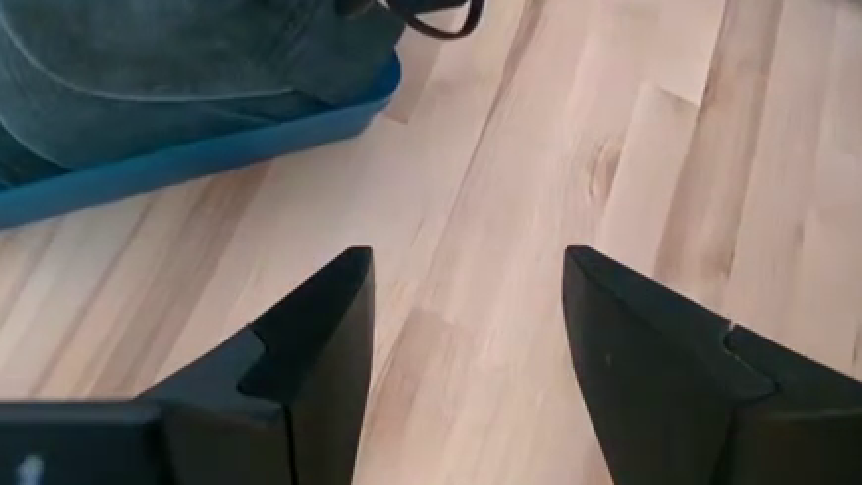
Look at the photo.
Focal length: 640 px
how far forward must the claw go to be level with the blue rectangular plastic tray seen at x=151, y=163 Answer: about 203 millimetres
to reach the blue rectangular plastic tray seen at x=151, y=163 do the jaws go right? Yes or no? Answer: no
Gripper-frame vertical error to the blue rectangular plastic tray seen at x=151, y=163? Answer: down: 50 millimetres
